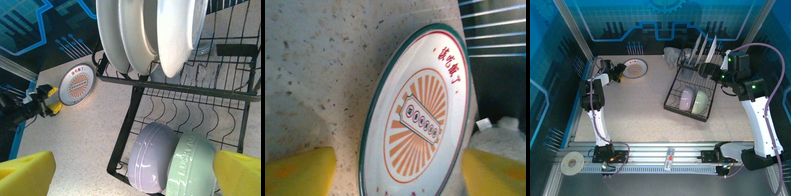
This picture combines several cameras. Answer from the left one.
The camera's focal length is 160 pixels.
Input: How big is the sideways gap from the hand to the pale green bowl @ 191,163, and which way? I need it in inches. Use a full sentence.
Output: Relative to the jaws, the side-to-side position of the pale green bowl @ 191,163 is 4 in to the right.
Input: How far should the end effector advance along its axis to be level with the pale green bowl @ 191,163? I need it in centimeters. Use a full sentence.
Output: Along the gripper's pointing direction, the pale green bowl @ 191,163 lies ahead of the fingertips by 12 cm.
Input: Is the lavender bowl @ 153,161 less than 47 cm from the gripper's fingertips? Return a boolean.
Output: true
